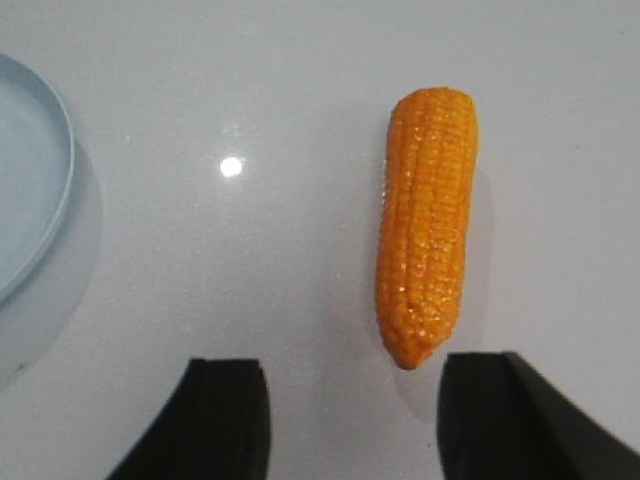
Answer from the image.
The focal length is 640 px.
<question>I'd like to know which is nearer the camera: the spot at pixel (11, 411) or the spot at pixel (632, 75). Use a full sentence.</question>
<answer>Of the spot at pixel (11, 411) and the spot at pixel (632, 75), nearest the camera position is the spot at pixel (11, 411).</answer>
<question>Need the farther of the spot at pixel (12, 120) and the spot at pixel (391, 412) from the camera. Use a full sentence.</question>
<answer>Checking the spot at pixel (12, 120) against the spot at pixel (391, 412), the farther from the camera turns out to be the spot at pixel (12, 120).</answer>
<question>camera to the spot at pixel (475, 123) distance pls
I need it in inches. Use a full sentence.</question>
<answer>From the viewpoint of this photo, the spot at pixel (475, 123) is 12.0 in away.</answer>
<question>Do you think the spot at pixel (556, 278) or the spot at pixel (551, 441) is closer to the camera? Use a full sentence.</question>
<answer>Of the spot at pixel (556, 278) and the spot at pixel (551, 441), the camera is closer to the spot at pixel (551, 441).</answer>
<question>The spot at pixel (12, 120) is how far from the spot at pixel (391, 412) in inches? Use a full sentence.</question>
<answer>The Euclidean distance from the spot at pixel (391, 412) to the spot at pixel (12, 120) measures 10.3 in.</answer>
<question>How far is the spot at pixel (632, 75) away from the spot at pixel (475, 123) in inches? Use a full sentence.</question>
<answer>The real-world distance between the spot at pixel (632, 75) and the spot at pixel (475, 123) is approximately 4.7 in.</answer>
